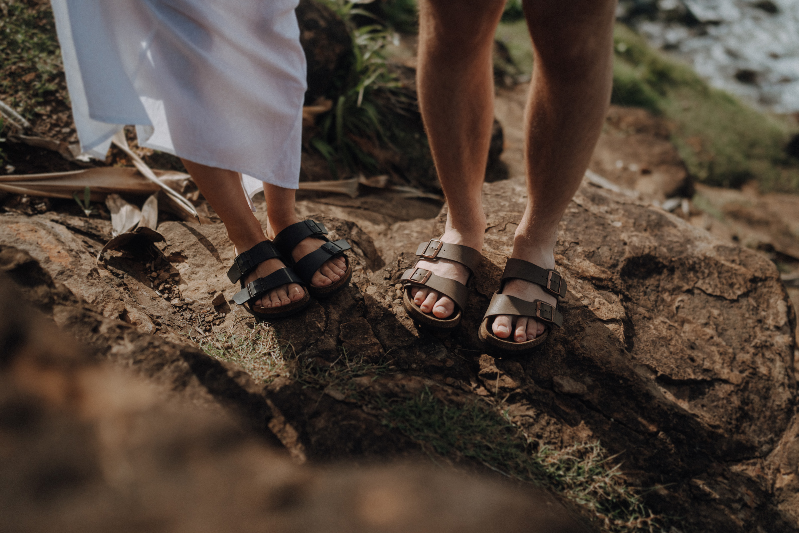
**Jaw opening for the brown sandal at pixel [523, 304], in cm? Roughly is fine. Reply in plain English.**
Somewhere near 10 centimeters.

